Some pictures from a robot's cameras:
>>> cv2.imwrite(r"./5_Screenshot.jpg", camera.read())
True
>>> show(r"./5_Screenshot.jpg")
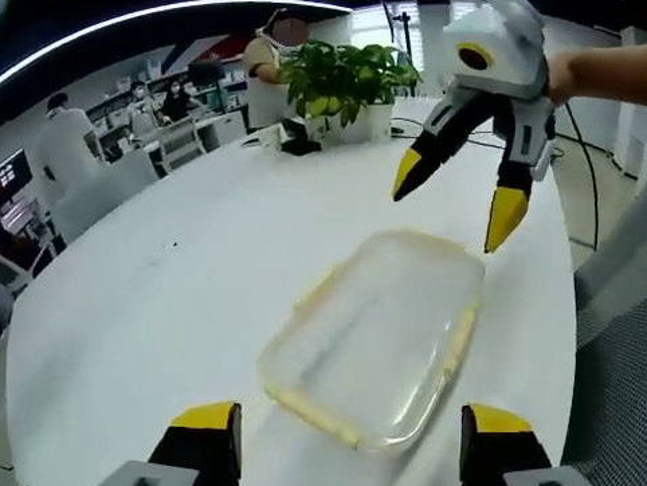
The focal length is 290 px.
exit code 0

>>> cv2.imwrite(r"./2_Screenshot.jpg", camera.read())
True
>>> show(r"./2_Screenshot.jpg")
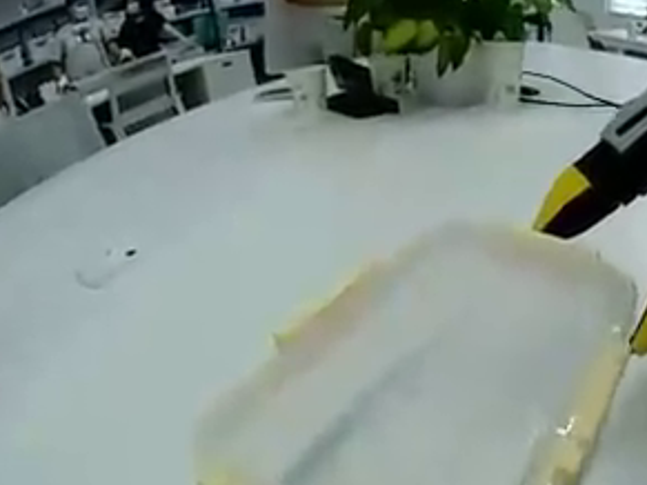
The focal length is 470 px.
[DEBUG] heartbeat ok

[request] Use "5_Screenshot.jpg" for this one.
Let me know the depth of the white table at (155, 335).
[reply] approx. 28.8 centimeters
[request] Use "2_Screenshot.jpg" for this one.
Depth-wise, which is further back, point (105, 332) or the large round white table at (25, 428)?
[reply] point (105, 332)
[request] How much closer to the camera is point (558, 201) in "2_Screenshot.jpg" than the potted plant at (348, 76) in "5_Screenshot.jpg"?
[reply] 44.3 centimeters
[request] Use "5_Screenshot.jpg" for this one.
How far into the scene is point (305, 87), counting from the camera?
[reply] approx. 71.0 centimeters
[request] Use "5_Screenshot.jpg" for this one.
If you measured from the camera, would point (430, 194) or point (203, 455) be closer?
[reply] point (203, 455)
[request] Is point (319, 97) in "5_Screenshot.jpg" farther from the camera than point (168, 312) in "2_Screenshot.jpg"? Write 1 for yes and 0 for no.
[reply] 1
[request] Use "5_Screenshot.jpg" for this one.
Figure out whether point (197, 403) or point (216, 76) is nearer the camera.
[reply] point (197, 403)
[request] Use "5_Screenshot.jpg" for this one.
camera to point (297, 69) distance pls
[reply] approx. 68.8 centimeters
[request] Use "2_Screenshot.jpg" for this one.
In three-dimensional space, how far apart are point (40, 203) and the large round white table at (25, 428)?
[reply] approx. 57.2 centimeters
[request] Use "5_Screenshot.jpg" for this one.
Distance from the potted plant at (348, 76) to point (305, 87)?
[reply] approx. 12.7 centimeters
